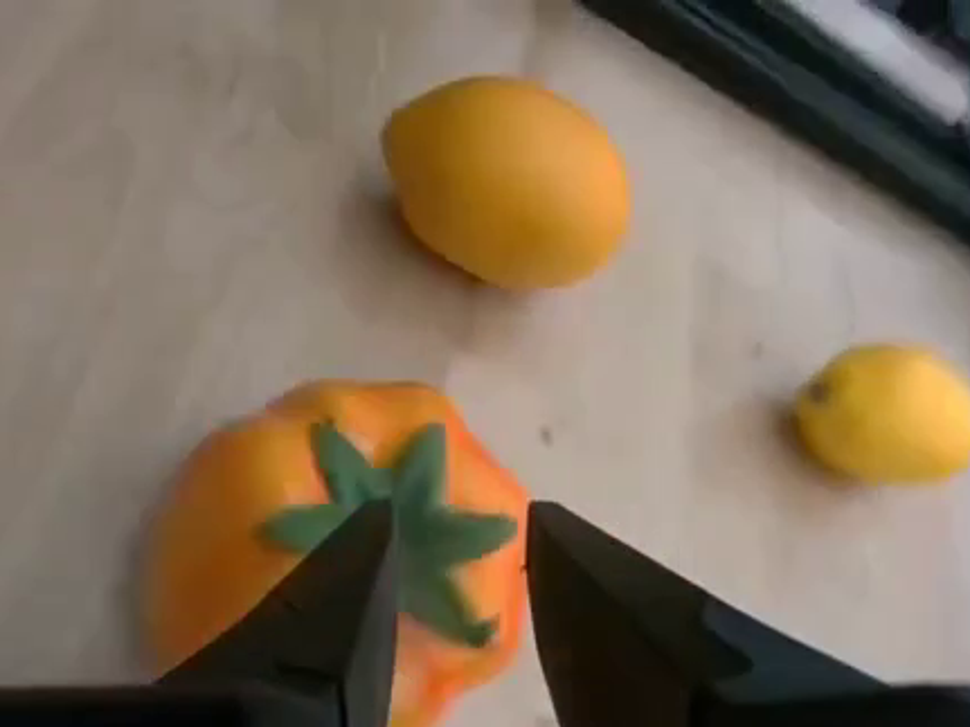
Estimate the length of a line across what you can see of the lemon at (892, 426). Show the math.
True span ≈ 4.9 cm
Endpoints: (892, 345), (892, 482)
Span in pixels = 482 - 345 = 137 px
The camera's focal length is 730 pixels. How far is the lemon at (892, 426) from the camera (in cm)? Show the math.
Distance from the camera = focal length × true span / span in pixels = 730 × 4.9 / 137 = 26.1 cm
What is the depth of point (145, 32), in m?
0.230
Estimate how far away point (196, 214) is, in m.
0.211
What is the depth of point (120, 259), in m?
0.196
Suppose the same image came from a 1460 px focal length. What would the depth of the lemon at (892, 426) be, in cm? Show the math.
Distance from the camera = focal length × true span / span in pixels = 1460 × 4.9 / 137 = 52.2 cm
